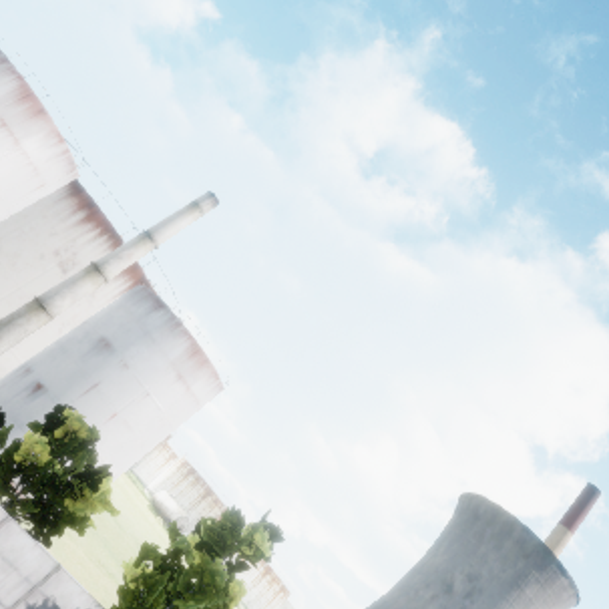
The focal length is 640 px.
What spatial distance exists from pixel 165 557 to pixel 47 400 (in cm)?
3085

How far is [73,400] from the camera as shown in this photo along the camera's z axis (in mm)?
57100

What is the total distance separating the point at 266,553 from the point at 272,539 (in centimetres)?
110

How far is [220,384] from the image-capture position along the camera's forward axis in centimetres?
6378

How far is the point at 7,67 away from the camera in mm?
47122

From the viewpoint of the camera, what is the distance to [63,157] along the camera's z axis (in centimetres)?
5084

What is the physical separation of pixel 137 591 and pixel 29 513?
5.34 metres

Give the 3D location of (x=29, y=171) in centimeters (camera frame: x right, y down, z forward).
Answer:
(-1968, -1020, 4977)

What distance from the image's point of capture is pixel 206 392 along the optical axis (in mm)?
62847

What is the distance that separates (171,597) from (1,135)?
3351 cm

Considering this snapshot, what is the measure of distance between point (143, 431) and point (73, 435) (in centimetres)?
3211

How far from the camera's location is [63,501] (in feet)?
91.4

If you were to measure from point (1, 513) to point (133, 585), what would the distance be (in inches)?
260

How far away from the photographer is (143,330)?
5962cm

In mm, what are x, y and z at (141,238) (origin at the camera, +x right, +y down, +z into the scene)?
(-13018, -6010, 55788)

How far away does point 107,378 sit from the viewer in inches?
2281

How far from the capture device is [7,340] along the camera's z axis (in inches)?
2050

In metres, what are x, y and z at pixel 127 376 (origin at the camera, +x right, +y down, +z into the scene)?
(-14.32, 5.54, 58.38)
